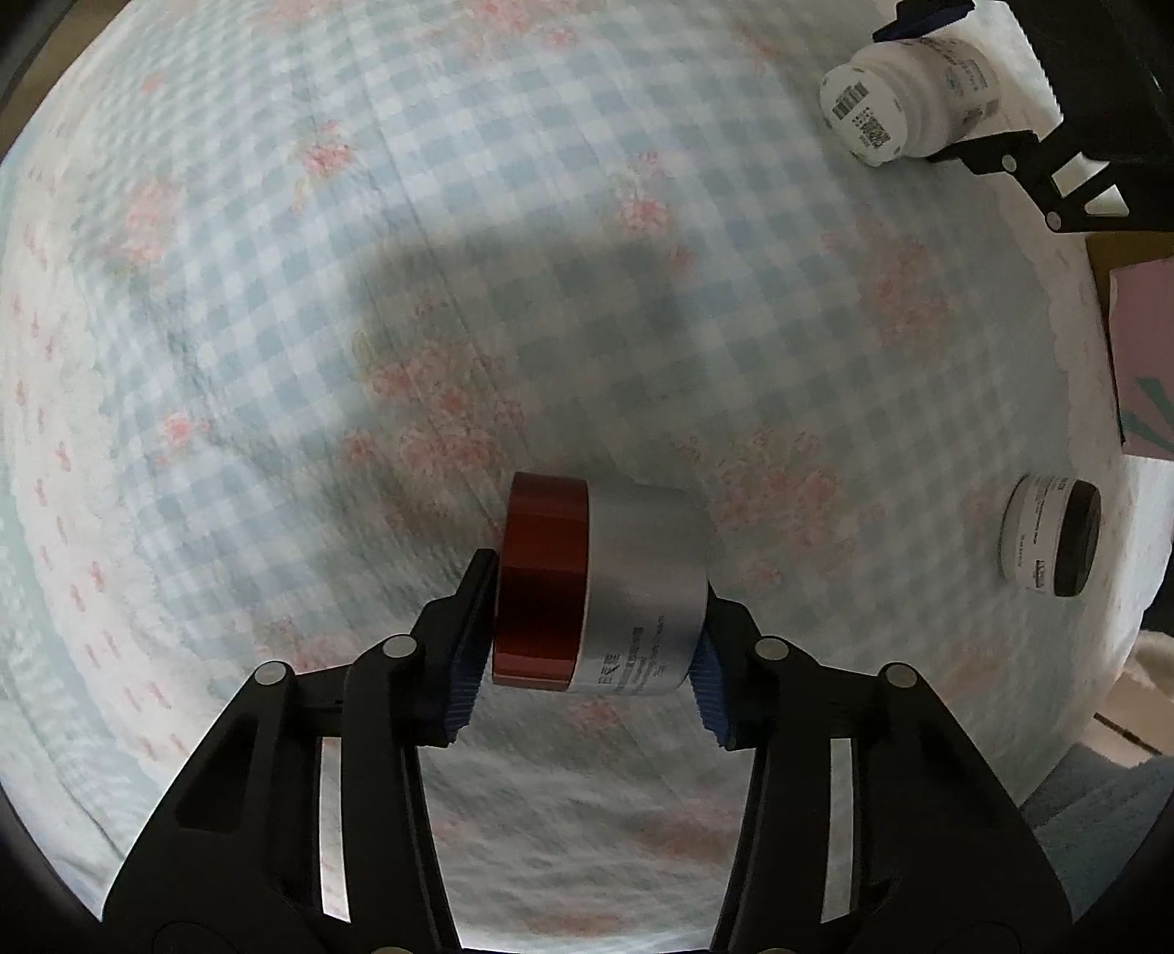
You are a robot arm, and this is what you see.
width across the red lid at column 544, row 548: 1.8 centimetres
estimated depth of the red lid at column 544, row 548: 9.1 centimetres
